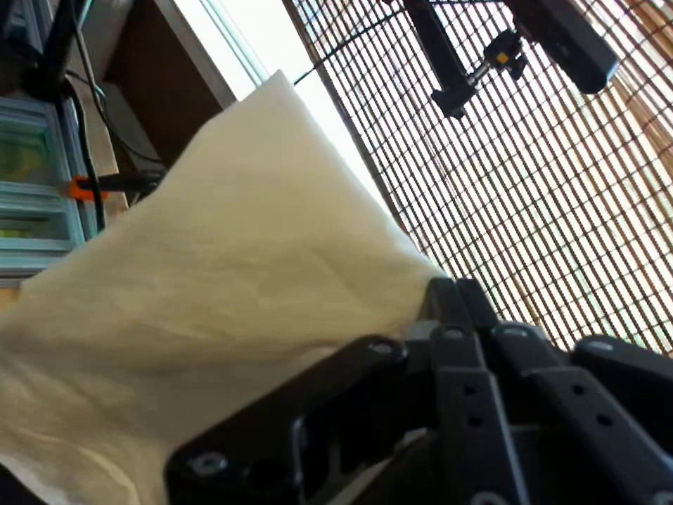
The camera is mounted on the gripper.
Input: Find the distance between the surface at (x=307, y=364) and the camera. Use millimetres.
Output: 166 millimetres.
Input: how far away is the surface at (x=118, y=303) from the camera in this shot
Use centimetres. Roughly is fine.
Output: Looks like 17 centimetres.
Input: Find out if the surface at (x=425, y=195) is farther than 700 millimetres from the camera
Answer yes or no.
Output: Yes.
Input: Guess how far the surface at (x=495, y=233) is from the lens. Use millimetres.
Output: Approximately 1112 millimetres.
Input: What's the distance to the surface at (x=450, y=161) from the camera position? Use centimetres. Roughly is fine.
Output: The surface at (x=450, y=161) sits about 116 centimetres away.
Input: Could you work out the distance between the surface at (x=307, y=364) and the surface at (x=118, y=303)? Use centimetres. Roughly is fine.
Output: 6 centimetres
